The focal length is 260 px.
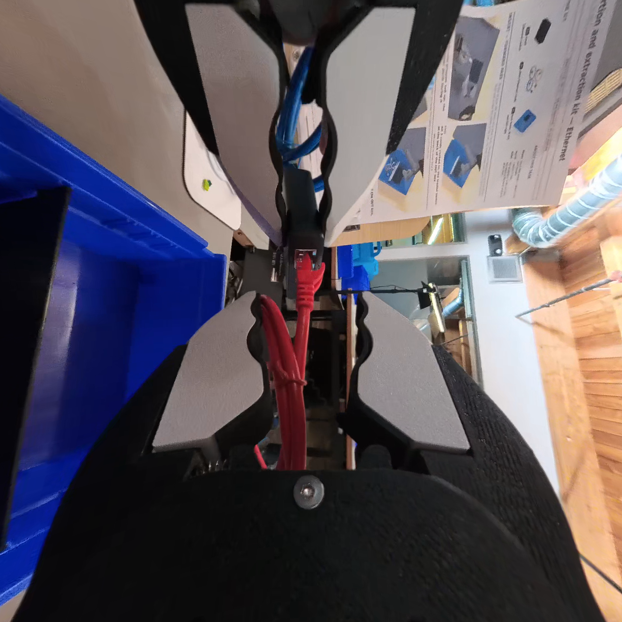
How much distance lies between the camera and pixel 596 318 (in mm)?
2879

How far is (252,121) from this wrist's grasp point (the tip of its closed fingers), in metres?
0.081

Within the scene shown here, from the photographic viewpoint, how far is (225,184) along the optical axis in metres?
0.478

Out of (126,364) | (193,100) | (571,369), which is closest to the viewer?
(193,100)

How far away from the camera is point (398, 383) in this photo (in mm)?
78

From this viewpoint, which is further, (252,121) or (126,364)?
(126,364)

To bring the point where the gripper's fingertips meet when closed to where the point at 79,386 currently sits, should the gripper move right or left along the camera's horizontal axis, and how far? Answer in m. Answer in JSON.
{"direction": "left", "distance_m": 0.208}

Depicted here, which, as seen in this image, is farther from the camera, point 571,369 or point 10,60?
point 571,369

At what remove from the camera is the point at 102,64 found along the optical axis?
0.262 meters

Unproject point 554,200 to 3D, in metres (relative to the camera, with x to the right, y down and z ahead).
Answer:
(0.414, -0.188, 0.444)

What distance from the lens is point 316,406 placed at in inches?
64.96

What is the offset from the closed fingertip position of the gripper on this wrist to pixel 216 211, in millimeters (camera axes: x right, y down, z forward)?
(-162, -163, 304)

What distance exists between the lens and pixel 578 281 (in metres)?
3.111

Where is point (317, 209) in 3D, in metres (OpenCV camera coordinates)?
(0.004, -0.054, 0.139)

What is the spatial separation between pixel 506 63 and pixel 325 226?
52.6cm

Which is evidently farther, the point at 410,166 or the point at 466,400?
the point at 410,166

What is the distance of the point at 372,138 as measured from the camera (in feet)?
0.337

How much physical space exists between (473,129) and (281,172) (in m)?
0.497

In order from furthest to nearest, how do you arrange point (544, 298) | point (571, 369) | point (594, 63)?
point (544, 298) > point (571, 369) > point (594, 63)

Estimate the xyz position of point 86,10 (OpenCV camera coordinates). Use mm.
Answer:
(-213, -284, 247)

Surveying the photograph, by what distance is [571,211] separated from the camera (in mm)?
2177

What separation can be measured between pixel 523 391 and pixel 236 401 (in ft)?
14.023

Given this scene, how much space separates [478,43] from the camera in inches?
15.57

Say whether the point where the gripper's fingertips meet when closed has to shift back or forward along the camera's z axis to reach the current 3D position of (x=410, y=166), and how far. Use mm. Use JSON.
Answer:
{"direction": "forward", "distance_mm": 297}

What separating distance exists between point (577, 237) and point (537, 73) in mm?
3979

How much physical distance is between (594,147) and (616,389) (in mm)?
2332

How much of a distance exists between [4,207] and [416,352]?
0.260 m
